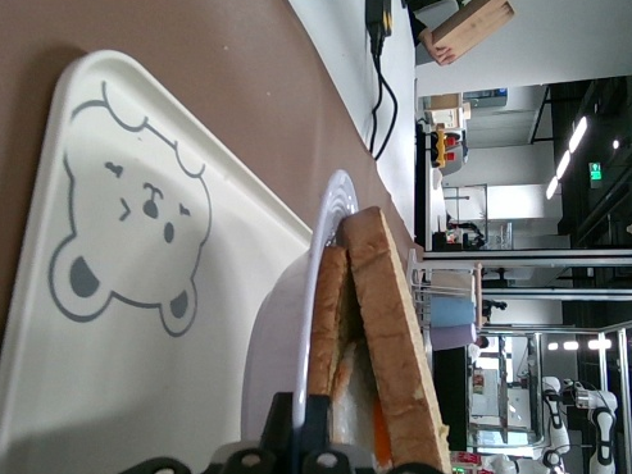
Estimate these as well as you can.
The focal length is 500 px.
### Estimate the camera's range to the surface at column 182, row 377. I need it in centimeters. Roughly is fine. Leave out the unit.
27

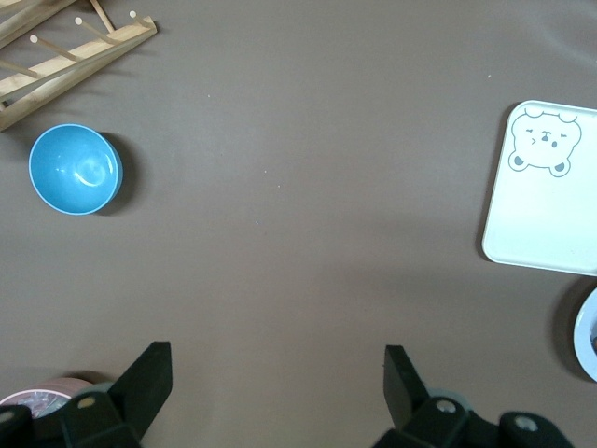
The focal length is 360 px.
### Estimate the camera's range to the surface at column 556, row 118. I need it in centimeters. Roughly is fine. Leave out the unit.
58

